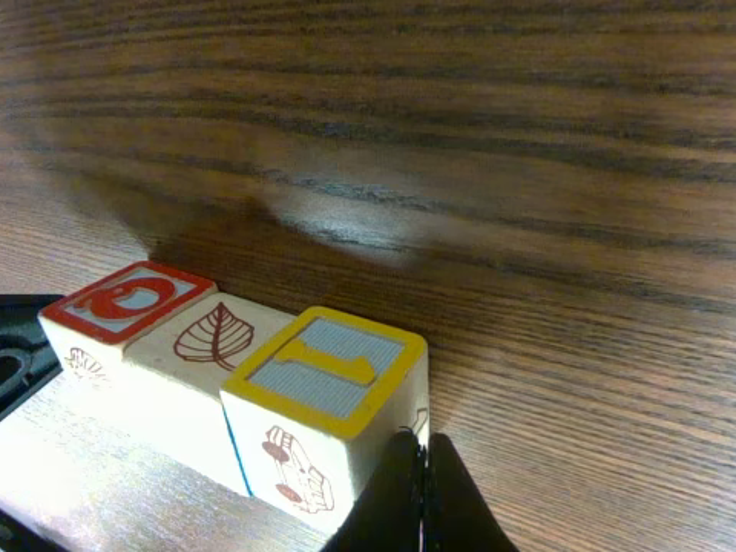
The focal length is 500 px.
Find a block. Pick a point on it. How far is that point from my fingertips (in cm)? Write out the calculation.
Where the fingertips would meet: pixel (417, 456), depth ≈ 9.5 cm
Block: pixel (325, 391), depth ≈ 8.8 cm
Forward = object depth - fingertip depth = 8.8 - 9.5 = -0.7 cm
Right of the fingertips ≈ -1.6 cm
Down from the fingertips ≈ -1.4 cm
Straight-line distance = √(forward² + right² + down²) = √((-0.7)² + (-1.6)² + (-1.4)²) = 2.2 cm
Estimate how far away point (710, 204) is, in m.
0.067
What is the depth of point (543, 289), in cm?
8.5
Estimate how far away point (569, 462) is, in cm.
9.9
